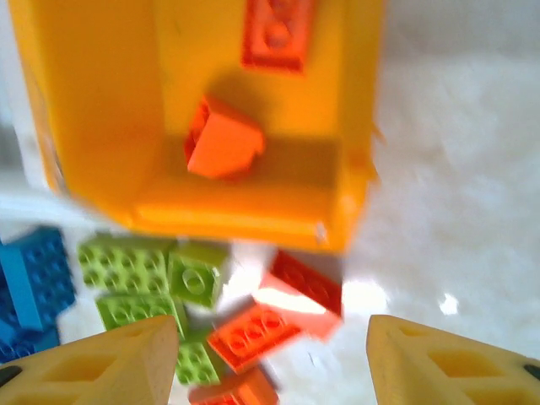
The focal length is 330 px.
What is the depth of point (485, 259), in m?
0.182
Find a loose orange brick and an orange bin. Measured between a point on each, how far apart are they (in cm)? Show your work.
Loose orange brick: at (253, 329), depth ≈ 21.6 cm
Orange bin: at (101, 110), depth ≈ 14.2 cm
Gap in the image plane ≈ 13.7 cm
Depth gap = 21.6 - 14.2 = 7.4 cm
Distance = √(gap in the image plane² + depth gap²) = √(13.7² + 7.4²) = 15.6 cm
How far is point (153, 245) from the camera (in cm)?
21.2
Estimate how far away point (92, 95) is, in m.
0.136
